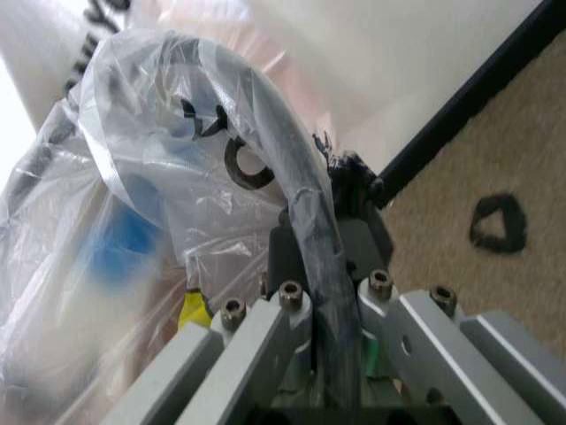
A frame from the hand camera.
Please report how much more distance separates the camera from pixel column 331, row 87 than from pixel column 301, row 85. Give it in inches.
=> 3.0 inches
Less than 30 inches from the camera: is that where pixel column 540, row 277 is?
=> Yes
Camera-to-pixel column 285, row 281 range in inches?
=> 3.9 inches
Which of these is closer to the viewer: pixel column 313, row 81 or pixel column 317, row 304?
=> Pixel column 317, row 304
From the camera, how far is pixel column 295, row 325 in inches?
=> 3.3 inches
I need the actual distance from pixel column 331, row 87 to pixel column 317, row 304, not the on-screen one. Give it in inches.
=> 13.1 inches
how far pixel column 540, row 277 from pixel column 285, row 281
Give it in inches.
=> 14.9 inches
